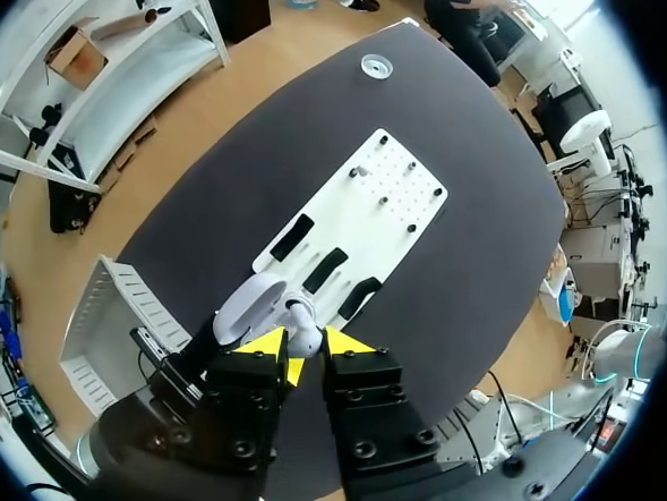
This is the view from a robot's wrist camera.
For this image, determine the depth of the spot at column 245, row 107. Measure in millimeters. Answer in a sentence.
The camera is separated from the spot at column 245, row 107 by 1049 millimeters.
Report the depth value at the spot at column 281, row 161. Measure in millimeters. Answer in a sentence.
Looking through the camera, the spot at column 281, row 161 is about 336 millimeters away.
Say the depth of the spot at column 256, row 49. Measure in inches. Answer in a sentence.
The spot at column 256, row 49 lies at roughly 41.3 inches from the camera.
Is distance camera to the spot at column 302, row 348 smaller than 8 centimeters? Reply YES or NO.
NO
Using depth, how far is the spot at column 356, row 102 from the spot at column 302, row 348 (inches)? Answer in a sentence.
Between the spot at column 356, row 102 and the spot at column 302, row 348, the distance is 15.4 inches.
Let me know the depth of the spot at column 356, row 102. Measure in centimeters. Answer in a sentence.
From the viewpoint of this photo, the spot at column 356, row 102 is 35.3 centimeters away.
